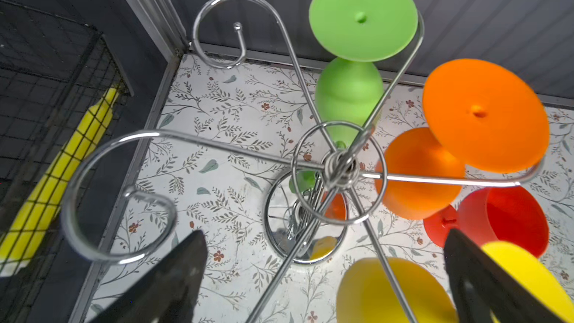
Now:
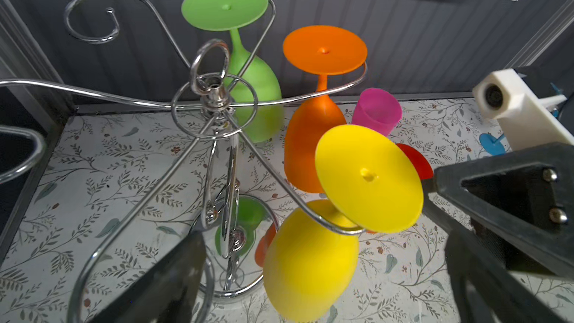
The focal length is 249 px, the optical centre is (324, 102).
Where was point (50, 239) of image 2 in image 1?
[168, 163]
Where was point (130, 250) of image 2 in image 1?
[223, 191]
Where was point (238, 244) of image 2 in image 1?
[312, 219]
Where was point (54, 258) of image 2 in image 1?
[171, 180]
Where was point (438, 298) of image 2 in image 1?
out of view
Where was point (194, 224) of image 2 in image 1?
[275, 183]
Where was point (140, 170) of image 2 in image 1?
[235, 120]
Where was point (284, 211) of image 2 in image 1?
[355, 196]
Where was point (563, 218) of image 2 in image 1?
out of view
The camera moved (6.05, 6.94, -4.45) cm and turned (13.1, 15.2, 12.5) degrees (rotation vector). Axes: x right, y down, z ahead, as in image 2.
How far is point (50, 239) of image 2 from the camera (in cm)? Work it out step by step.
Match in image 1: (168, 163)
Lens distortion: small, but non-square pixels can throw off triangulation
Depth ≈ 35.4 cm
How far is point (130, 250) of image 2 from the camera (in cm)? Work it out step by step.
Match in image 1: (223, 191)
Lens distortion: small, but non-square pixels can throw off triangulation
Depth ≈ 36.9 cm
